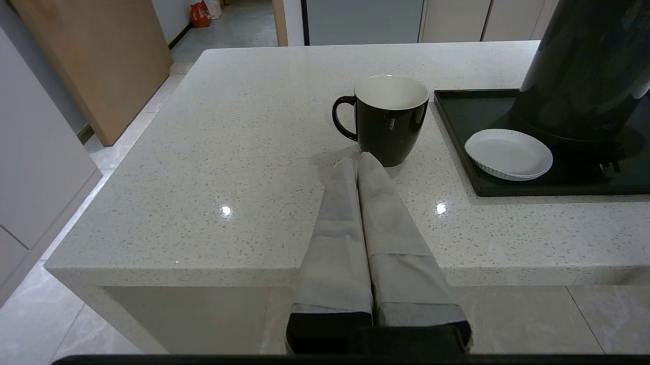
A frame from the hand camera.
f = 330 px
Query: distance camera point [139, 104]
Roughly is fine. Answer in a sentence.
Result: Point [139, 104] sits about 2403 millimetres away.
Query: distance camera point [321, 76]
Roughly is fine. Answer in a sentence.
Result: Point [321, 76] sits about 677 millimetres away.
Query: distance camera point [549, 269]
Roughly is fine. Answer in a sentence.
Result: Point [549, 269] sits about 342 millimetres away.
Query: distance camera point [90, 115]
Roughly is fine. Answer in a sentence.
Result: Point [90, 115] sits about 1905 millimetres away.
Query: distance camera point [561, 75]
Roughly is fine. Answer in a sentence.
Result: Point [561, 75] sits about 438 millimetres away.
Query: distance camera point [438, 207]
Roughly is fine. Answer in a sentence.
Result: Point [438, 207] sits about 403 millimetres away.
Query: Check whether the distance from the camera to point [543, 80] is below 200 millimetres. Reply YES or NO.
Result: NO.
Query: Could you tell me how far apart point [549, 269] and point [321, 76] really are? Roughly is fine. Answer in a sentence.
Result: It's about 520 millimetres.
